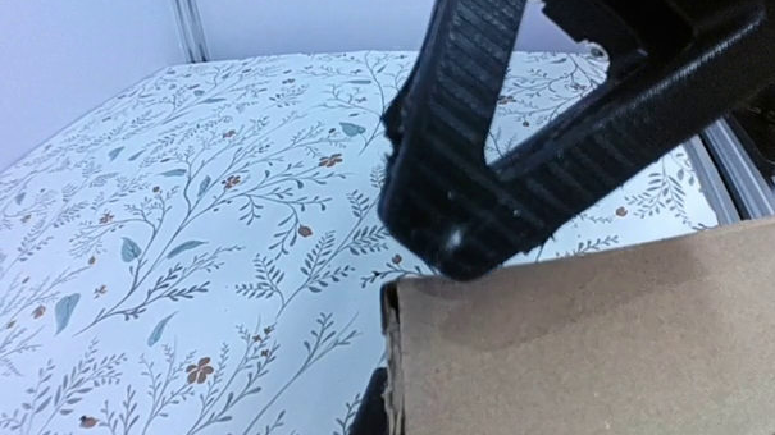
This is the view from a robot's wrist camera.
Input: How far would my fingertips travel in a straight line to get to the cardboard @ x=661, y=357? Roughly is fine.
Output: 6 cm
